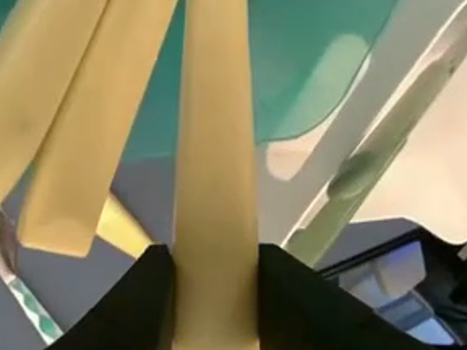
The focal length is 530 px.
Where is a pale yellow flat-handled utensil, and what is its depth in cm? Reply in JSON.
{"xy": [216, 122], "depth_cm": 10.0}
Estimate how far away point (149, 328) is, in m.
0.07
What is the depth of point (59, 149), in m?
0.12
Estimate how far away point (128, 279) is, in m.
0.09
